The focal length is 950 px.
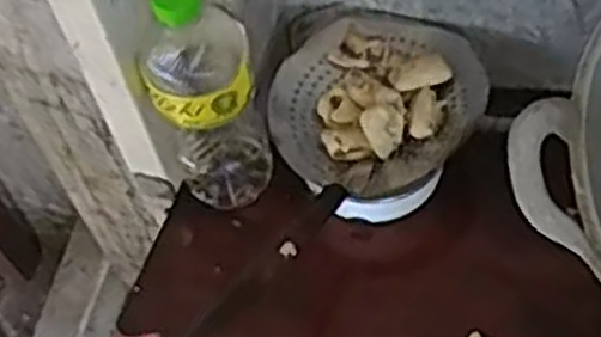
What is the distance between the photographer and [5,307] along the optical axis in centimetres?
155.0

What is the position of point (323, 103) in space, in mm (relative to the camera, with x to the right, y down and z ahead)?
(19, -54, 781)

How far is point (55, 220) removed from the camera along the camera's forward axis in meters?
1.50

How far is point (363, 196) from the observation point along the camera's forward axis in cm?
74.2

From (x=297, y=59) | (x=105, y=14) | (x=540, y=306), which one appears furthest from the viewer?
(x=297, y=59)

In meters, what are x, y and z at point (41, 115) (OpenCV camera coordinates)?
(-0.257, -0.053, 0.963)

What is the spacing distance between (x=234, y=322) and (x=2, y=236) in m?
0.99

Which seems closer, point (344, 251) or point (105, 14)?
point (105, 14)

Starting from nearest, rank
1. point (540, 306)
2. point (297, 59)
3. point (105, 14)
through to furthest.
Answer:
point (105, 14) < point (540, 306) < point (297, 59)

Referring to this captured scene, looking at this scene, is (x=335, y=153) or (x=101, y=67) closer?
(x=101, y=67)

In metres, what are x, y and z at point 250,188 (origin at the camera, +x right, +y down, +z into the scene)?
(-0.042, 0.017, 0.814)

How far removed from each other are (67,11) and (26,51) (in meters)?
0.25

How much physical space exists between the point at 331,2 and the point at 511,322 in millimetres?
310

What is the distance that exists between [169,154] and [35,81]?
0.654 feet

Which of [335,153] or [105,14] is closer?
[105,14]

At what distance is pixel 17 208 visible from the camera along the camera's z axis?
1464 mm

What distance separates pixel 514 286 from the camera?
734 mm

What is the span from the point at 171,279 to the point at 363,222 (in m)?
0.17

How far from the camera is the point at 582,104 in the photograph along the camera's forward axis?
473 millimetres

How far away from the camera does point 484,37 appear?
80.1cm

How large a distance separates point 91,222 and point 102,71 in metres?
0.53

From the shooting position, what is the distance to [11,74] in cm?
90.2

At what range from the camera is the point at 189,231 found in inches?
31.88
